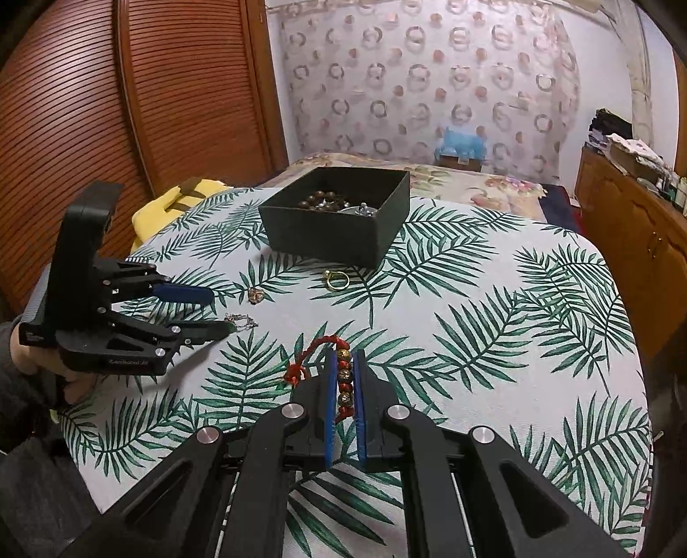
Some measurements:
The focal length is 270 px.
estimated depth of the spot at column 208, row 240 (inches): 13.8
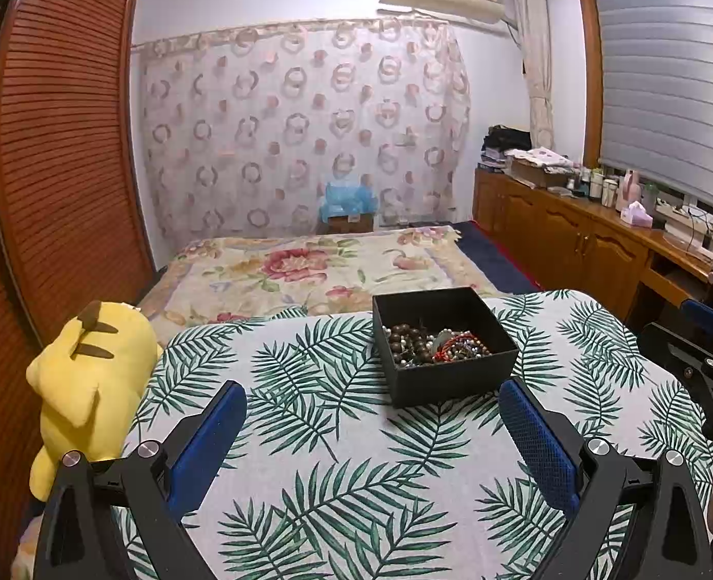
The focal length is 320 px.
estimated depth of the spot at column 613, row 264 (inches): 41.9
